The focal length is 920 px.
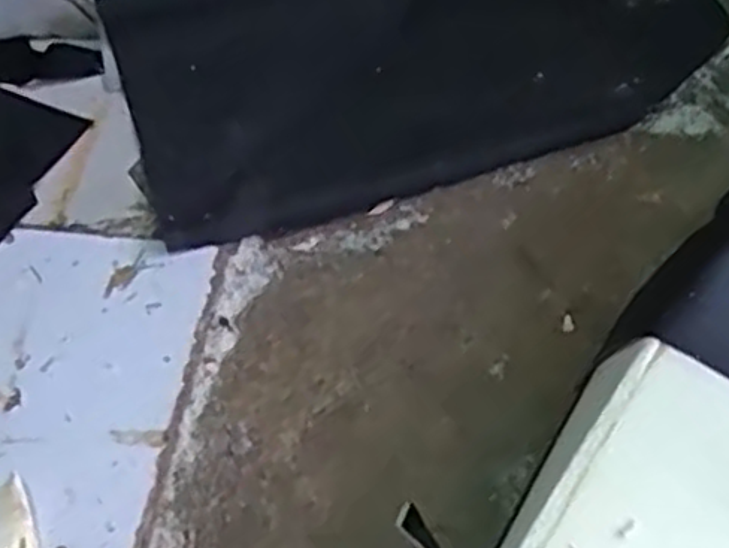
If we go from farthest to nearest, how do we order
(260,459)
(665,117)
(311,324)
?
(665,117)
(311,324)
(260,459)

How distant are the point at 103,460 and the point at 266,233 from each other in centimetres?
21.2

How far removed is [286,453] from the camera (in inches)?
24.49

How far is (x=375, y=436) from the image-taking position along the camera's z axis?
623mm

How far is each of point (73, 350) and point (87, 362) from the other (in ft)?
0.053

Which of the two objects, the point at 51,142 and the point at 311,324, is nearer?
the point at 311,324

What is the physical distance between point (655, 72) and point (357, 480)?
1.458 ft

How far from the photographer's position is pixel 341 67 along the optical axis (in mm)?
779

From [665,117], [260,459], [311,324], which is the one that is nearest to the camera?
[260,459]

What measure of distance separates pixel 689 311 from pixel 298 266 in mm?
303

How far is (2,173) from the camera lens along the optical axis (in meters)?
0.744

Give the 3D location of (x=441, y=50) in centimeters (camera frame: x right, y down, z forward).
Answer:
(6.7, -19.4, 79.8)

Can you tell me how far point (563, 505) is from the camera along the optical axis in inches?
19.17

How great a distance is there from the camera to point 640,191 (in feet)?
2.350

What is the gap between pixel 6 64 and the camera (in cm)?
82.2

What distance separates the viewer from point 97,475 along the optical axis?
0.606m

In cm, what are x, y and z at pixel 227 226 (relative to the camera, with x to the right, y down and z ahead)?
(-10.5, -3.7, 71.0)

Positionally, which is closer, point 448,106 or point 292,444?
point 292,444

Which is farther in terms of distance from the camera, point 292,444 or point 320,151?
point 320,151

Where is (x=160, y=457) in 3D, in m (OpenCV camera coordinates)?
(-0.136, 0.123, 0.618)

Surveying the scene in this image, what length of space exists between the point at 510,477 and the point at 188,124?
399 mm

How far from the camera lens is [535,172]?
0.742 m

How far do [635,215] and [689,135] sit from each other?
10.4 cm
